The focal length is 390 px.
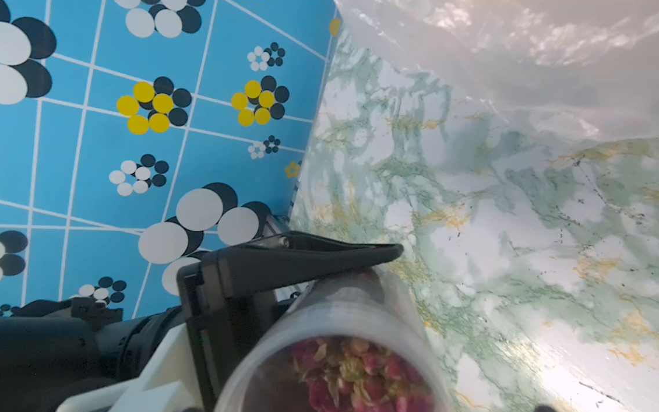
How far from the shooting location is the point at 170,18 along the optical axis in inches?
22.87

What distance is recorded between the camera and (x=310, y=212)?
607 mm

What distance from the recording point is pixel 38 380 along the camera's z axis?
0.185 meters

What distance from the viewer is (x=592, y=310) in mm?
275

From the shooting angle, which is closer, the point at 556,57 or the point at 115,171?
the point at 556,57

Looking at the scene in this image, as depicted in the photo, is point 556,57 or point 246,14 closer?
point 556,57

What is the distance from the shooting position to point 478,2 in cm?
10.6

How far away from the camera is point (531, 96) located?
124 mm

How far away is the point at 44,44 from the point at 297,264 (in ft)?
1.799

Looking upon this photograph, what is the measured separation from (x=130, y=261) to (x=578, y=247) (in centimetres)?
66.7

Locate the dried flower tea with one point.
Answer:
[362,387]

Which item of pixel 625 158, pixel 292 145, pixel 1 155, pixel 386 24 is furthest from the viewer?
pixel 292 145

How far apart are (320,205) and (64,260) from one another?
16.42 inches

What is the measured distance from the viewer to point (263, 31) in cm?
63.9

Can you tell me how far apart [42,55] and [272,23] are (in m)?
0.317

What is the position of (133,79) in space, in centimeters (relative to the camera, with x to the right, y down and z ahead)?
(-28.3, -17.2, 59.0)

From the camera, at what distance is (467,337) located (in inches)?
14.11

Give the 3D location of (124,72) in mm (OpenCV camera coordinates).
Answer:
(-291, -179, 583)
